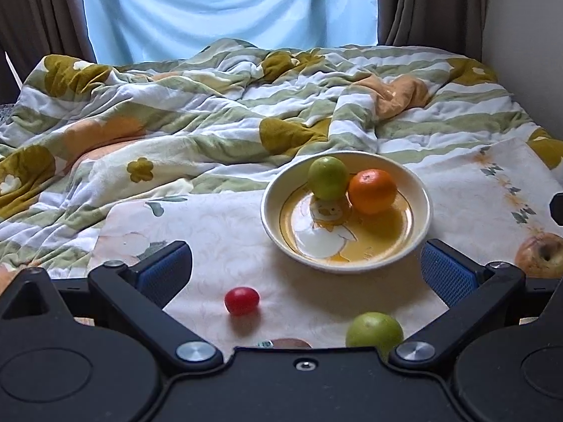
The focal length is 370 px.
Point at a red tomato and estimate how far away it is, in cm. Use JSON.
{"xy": [241, 301], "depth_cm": 33.4}
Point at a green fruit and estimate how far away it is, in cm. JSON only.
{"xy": [328, 178], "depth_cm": 43.8}
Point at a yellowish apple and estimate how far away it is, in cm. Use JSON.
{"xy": [544, 255], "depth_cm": 30.8}
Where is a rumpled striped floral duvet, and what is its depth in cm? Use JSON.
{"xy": [205, 121], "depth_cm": 94.7}
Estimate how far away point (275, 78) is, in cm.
119.8
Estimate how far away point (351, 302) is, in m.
0.35
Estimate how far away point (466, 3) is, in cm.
134.9
